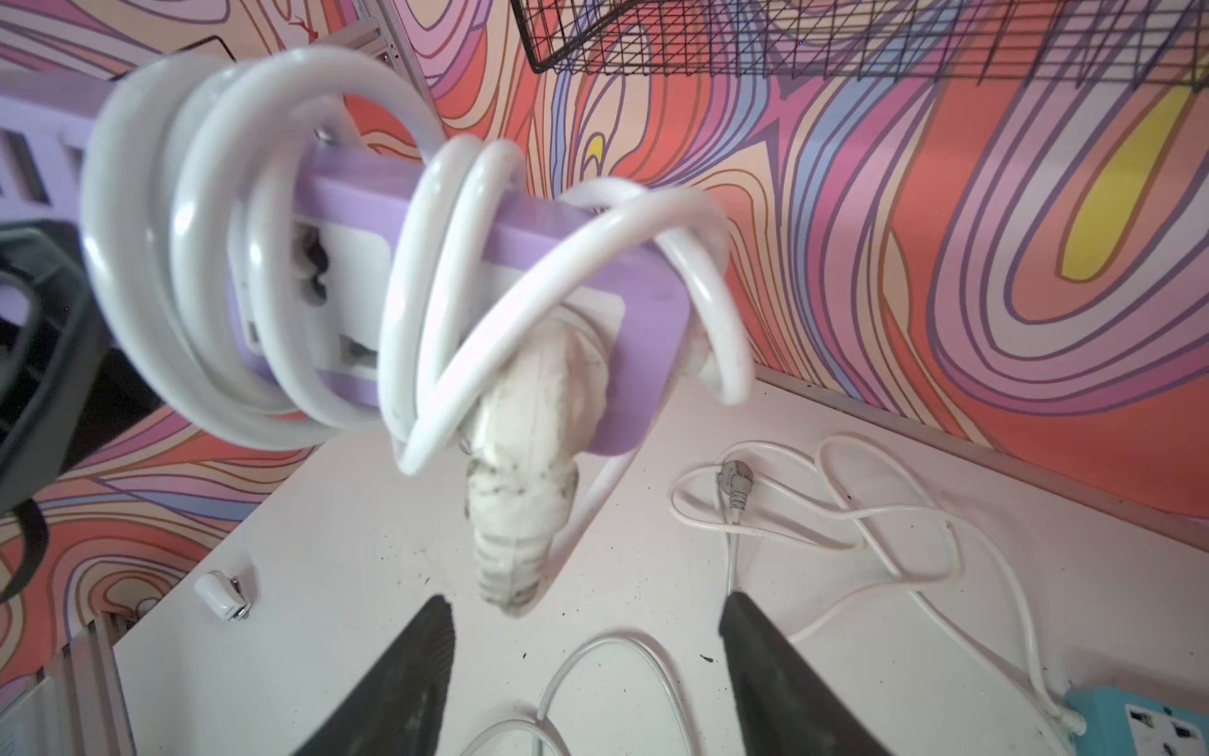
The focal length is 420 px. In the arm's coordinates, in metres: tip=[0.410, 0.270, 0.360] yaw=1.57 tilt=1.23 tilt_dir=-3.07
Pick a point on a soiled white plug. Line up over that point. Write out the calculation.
Soiled white plug: pixel (523, 498)
Going straight down, the gripper lands at: (667, 754)
Gap right in the image ≈ -0.004 m
Gap up in the image ≈ 0.009 m
Image right, in the arm's axes = (cos(yaw), sin(yaw)) = (cos(1.57), sin(1.57)) = (0.001, 1.000)
Image up, in the arm's axes = (-sin(yaw), cos(yaw)) = (-1.000, 0.001)
Move = gap right × image right + gap up × image up = -0.004 × (0.001, 1.000) + 0.009 × (-1.000, 0.001) = (-0.009, -0.004) m
Target = tip + move = (0.410, 0.270) + (-0.009, -0.004) = (0.401, 0.266) m
Distance to move = √((-0.009)² + (-0.004)²) = 0.010 m
Already lined up (within 0.02 m)? 0.010 < 0.02, so yes
